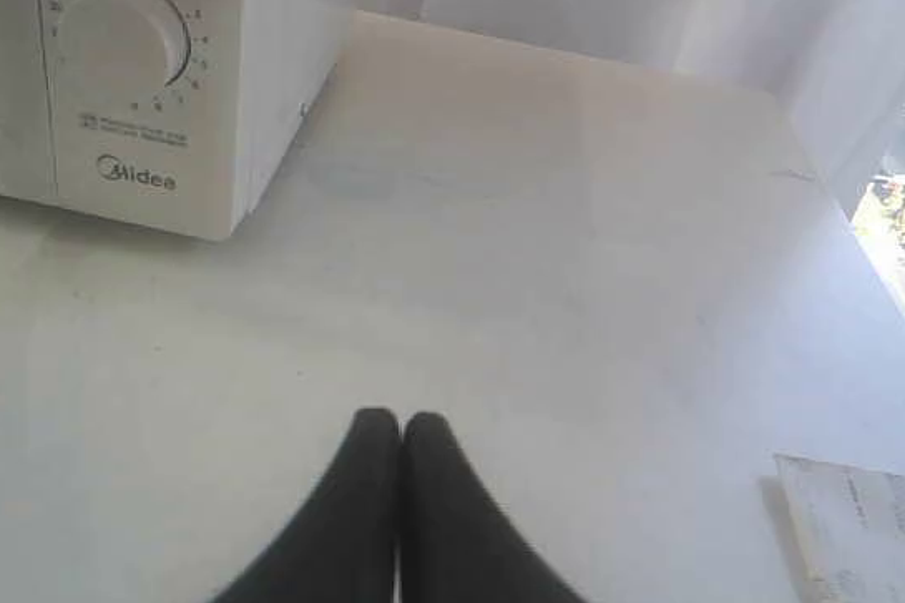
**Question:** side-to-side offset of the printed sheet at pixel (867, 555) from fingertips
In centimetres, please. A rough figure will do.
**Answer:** Around 18 cm right.

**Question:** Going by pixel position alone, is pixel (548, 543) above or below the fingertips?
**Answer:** Pixel (548, 543) appears below the fingertips in the photo.

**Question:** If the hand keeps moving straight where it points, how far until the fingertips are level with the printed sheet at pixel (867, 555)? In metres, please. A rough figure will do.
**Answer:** Something like 0.15 m.

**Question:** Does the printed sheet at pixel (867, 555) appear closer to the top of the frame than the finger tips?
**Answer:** No.

